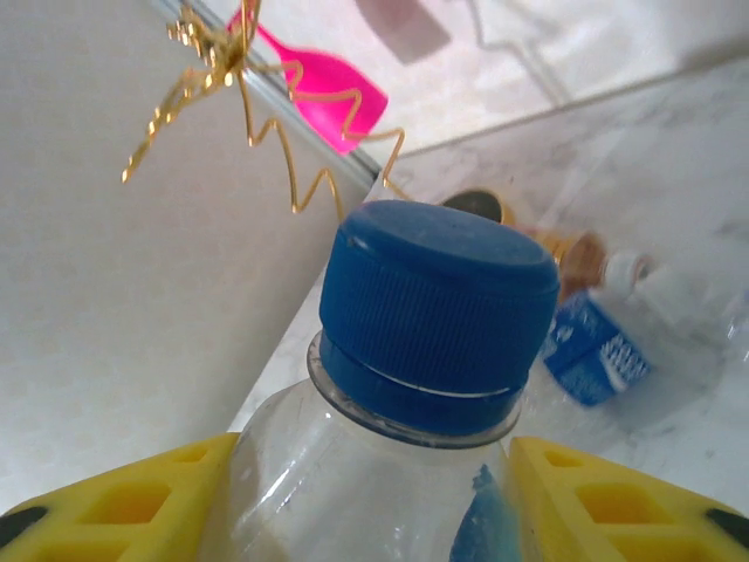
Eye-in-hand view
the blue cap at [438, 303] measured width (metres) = 0.036
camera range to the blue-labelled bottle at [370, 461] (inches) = 2.8
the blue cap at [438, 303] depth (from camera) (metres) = 0.065
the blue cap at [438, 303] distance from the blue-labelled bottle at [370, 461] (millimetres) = 27
